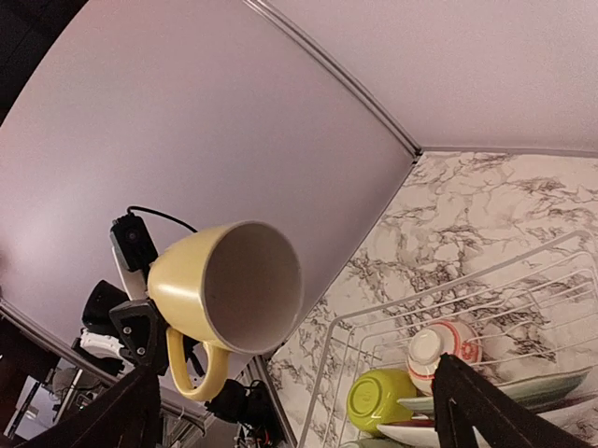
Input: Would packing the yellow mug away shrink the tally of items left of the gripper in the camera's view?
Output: yes
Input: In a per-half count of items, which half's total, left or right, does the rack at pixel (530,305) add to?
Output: right
